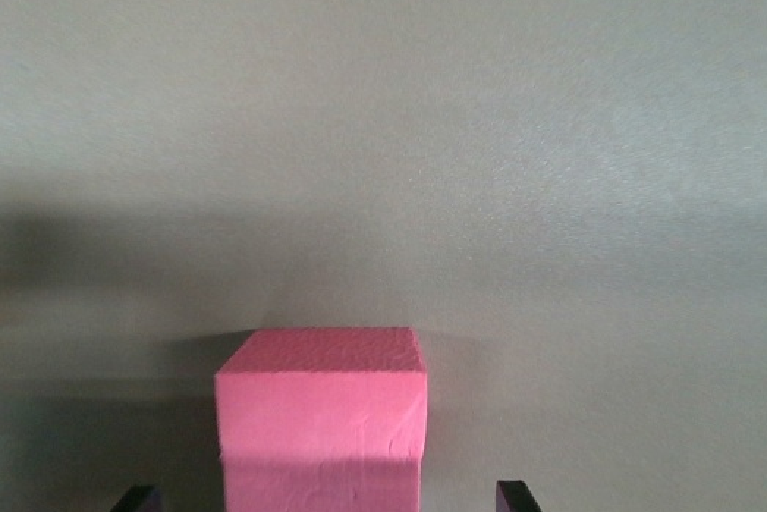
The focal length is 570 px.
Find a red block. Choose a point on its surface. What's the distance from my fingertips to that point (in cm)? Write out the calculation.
Where the fingertips would meet: at (329, 493), depth ≈ 16.4 cm
Red block: at (320, 437), depth ≈ 15.3 cm
Ahead = object depth - fingertip depth = 15.3 - 16.4 = -1.1 cm
Right of the fingertips ≈ -0.2 cm
Down from the fingertips ≈ -1.9 cm
Total distance = √(ahead² + right² + down²) = √((-1.1)² + (-0.2)² + (-1.9)²) = 2.2 cm
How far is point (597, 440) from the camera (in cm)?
22.1
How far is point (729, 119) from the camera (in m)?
0.20
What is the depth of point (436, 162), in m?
0.21
